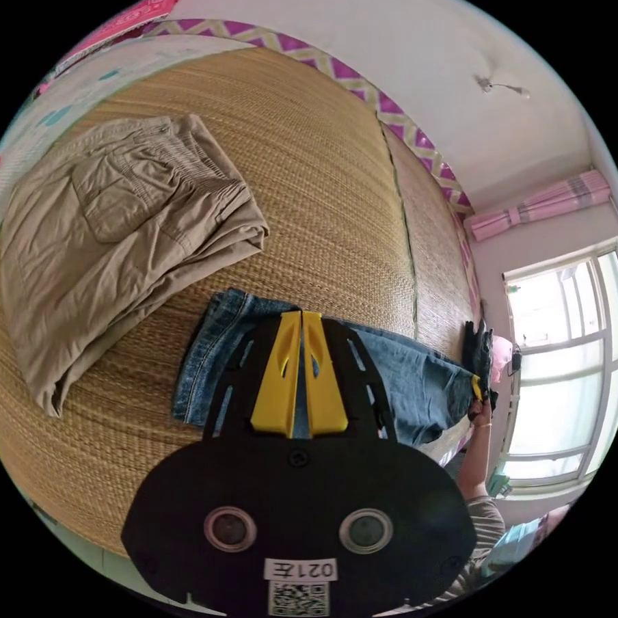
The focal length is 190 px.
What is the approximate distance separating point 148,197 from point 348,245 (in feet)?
1.250

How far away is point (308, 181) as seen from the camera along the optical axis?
1.267ft

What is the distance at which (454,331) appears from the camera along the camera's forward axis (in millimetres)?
813

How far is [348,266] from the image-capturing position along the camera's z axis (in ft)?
1.310

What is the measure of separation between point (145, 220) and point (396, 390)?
1.860 ft

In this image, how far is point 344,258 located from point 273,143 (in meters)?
0.329

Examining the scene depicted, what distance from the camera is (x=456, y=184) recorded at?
1.466 metres

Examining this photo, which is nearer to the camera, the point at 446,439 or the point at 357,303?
the point at 357,303

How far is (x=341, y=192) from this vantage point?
1.456 feet

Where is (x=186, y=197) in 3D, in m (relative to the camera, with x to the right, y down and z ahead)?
(-0.159, -0.146, 0.198)

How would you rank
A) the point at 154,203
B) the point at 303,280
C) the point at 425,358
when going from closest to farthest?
the point at 154,203, the point at 303,280, the point at 425,358

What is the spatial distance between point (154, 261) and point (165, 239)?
29mm

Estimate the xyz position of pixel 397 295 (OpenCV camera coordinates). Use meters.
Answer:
(0.243, -0.037, 0.498)

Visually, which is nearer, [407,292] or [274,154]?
[274,154]

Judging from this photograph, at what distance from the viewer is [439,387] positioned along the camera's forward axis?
0.583 meters

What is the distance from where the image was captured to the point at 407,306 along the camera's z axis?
1.714 feet

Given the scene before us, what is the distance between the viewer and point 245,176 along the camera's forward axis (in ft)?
0.981

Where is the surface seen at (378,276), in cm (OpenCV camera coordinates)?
(17.2, -8.0, 45.8)

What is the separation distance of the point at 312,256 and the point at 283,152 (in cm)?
27.6

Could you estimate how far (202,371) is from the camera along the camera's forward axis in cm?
20.7

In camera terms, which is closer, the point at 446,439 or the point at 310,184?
the point at 310,184

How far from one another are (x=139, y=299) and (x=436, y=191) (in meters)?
2.069

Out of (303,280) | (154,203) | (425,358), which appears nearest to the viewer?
(154,203)
